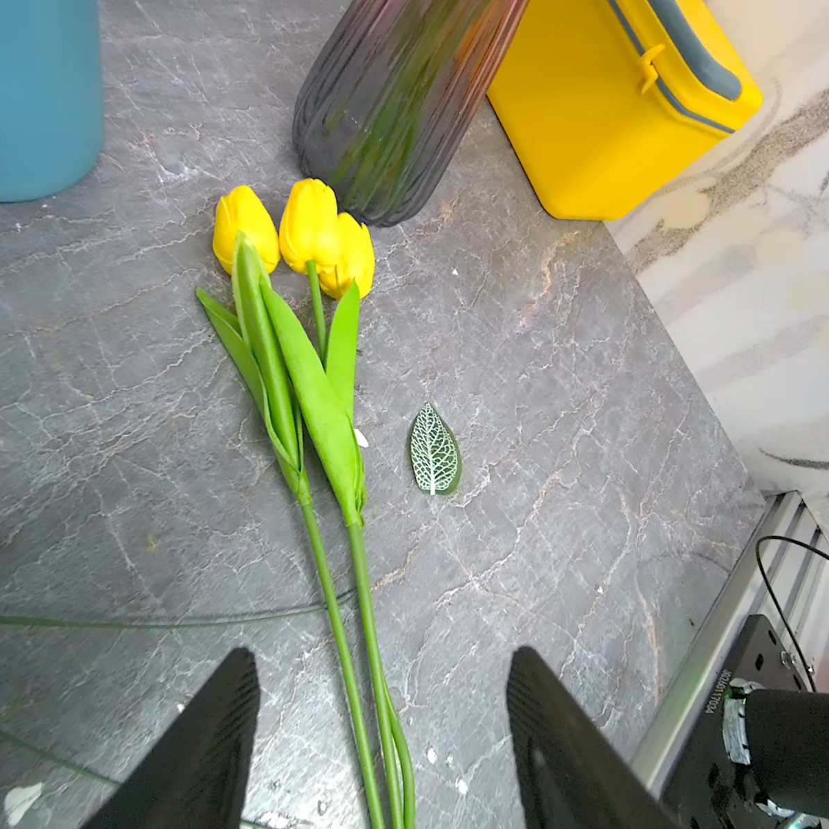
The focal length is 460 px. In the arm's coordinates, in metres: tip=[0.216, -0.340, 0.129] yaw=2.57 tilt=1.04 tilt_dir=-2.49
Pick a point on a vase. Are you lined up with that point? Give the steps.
Vase: at (405, 67)
Where the gripper would land if it went straight down: (227, 669)
Error right in the picture ≈ 0.026 m
Error up in the picture ≈ 0.257 m
Picture right, in the arm's axes = (cos(yaw), sin(yaw)) = (cos(2.57), sin(2.57)) = (-0.841, 0.541)
Picture up, in the arm's axes = (-sin(yaw), cos(yaw)) = (-0.541, -0.841)
Move = error right · picture right + error up · picture up = 0.026 · (-0.841, 0.541) + 0.257 · (-0.541, -0.841) = (-0.161, -0.202) m
New position = tip + move = (0.216, -0.340) + (-0.161, -0.202) = (0.055, -0.542) m
Length of the move = √((-0.161)² + (-0.202)²) = 0.258 m
Lined up (within 0.02 m)? 0.258 ≥ 0.02, so no
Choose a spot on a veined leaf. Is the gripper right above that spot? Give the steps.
Veined leaf: at (432, 447)
Where the gripper would land if it went straight down: (227, 669)
Error right in the picture ≈ 0.104 m
Error up in the picture ≈ 0.111 m
Picture right, in the arm's axes = (cos(yaw), sin(yaw)) = (cos(2.57), sin(2.57)) = (-0.841, 0.541)
Picture up, in the arm's axes = (-sin(yaw), cos(yaw)) = (-0.541, -0.841)
Move = error right · picture right + error up · picture up = 0.104 · (-0.841, 0.541) + 0.111 · (-0.541, -0.841) = (-0.148, -0.037) m
New position = tip + move = (0.216, -0.340) + (-0.148, -0.037) = (0.068, -0.377) m
Length of the move = √((-0.148)² + (-0.037)²) = 0.153 m
Lined up (within 0.02 m)? 0.153 ≥ 0.02, so no
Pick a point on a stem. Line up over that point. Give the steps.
Stem: at (308, 510)
Where the gripper would land if it went straight down: (227, 669)
Error right in the picture ≈ 0.025 m
Error up in the picture ≈ 0.061 m
Picture right, in the arm's axes = (cos(yaw), sin(yaw)) = (cos(2.57), sin(2.57)) = (-0.841, 0.541)
Picture up, in the arm's axes = (-sin(yaw), cos(yaw)) = (-0.541, -0.841)
Move = error right · picture right + error up · picture up = 0.025 · (-0.841, 0.541) + 0.061 · (-0.541, -0.841) = (-0.054, -0.038) m
New position = tip + move = (0.216, -0.340) + (-0.054, -0.038) = (0.162, -0.378) m
Length of the move = √((-0.054)² + (-0.038)²) = 0.066 m
Lined up to begin with (within 0.02 m)? 0.066 ≥ 0.02, so no
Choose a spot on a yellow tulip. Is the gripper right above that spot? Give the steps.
Yellow tulip: at (239, 217)
Where the gripper would land if it went straight down: (227, 669)
Error right in the picture ≈ -0.031 m (measured parallel to the ground, though from here the point appears right of the landing spot)
Error up in the picture ≈ 0.186 m
Picture right, in the arm's axes = (cos(yaw), sin(yaw)) = (cos(2.57), sin(2.57)) = (-0.841, 0.541)
Picture up, in the arm's axes = (-sin(yaw), cos(yaw)) = (-0.541, -0.841)
Move = error right · picture right + error up · picture up = -0.031 · (-0.841, 0.541) + 0.186 · (-0.541, -0.841) = (-0.075, -0.173) m
New position = tip + move = (0.216, -0.340) + (-0.075, -0.173) = (0.141, -0.513) m
Length of the move = √((-0.075)² + (-0.173)²) = 0.189 m
Lined up (within 0.02 m)? 0.189 ≥ 0.02, so no
